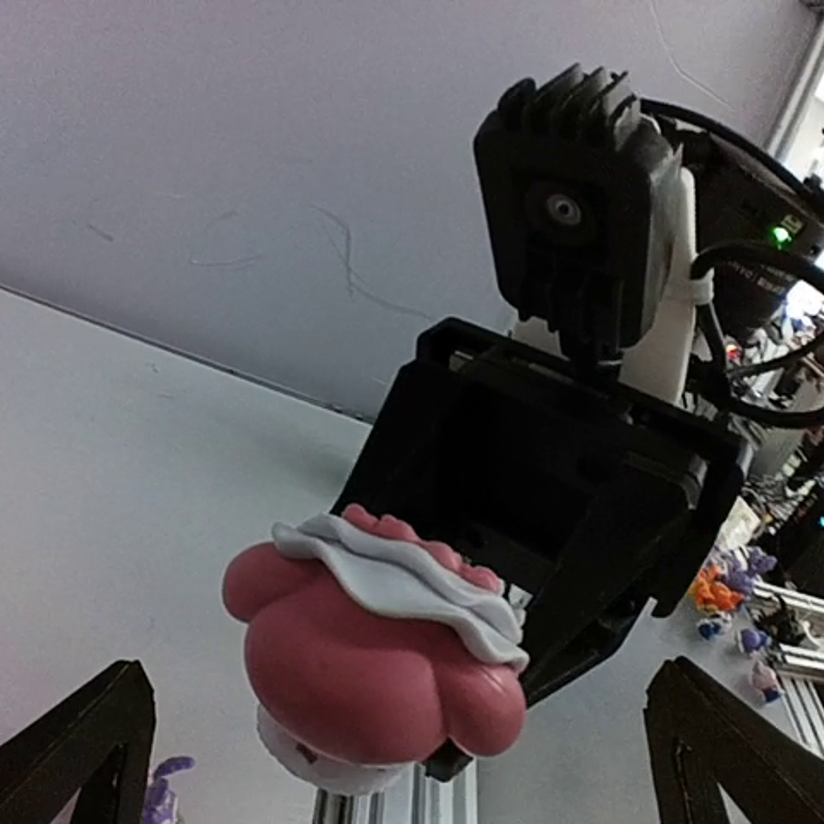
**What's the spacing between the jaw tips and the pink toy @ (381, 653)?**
2.1 centimetres

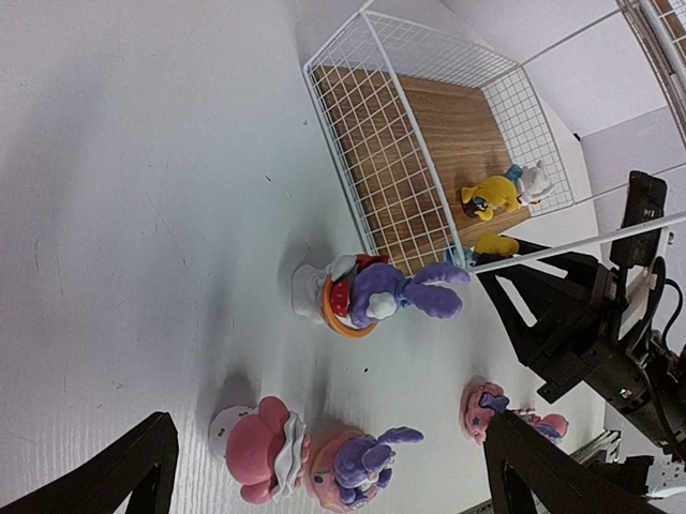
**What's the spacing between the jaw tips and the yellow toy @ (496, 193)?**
28.7 centimetres

